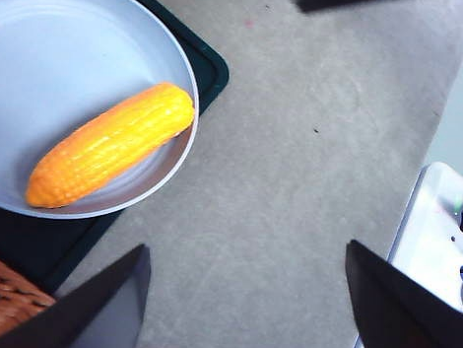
Input: lateral delta fingertips to the corn
Options: right by 9.5 centimetres | left by 9.5 centimetres
Output: left by 9.5 centimetres
Input: How much further along its pointing direction must the tool tip go to reach the level of the corn?
Options: 20.3 centimetres | 13.9 centimetres
Output: 20.3 centimetres
